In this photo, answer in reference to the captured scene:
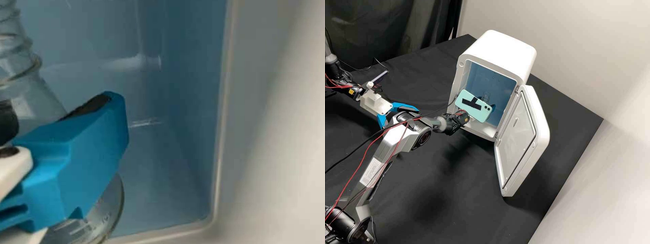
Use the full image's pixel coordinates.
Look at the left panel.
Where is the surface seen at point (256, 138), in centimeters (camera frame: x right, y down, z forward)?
(3.7, 0.7, 11.6)

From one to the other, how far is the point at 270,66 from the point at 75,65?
18.9 centimetres

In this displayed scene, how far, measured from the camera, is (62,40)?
0.791 feet

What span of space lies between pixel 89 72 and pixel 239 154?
170 mm

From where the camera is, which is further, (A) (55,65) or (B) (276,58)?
(A) (55,65)

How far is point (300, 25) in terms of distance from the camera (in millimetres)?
87

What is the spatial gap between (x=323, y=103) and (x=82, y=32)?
0.664ft

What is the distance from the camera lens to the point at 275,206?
10.9 centimetres

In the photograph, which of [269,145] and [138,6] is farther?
[138,6]

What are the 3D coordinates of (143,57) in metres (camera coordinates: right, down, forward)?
(-0.016, -0.055, 0.258)

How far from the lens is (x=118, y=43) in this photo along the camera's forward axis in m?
0.25

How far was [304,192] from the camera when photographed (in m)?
0.09

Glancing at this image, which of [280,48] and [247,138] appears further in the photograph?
[247,138]

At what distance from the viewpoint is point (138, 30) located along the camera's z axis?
0.807 ft

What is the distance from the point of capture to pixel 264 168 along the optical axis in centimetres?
11.2

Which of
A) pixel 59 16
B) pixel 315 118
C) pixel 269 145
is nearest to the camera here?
pixel 315 118

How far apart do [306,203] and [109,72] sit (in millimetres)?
203

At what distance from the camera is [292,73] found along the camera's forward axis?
0.302 feet

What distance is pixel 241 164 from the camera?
0.424 feet

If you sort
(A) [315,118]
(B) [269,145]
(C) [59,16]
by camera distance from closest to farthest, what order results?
(A) [315,118] < (B) [269,145] < (C) [59,16]

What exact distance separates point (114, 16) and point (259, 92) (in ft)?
0.54

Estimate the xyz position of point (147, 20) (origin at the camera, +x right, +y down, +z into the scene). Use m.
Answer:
(-0.012, -0.081, 0.242)

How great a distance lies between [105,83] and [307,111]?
203 millimetres
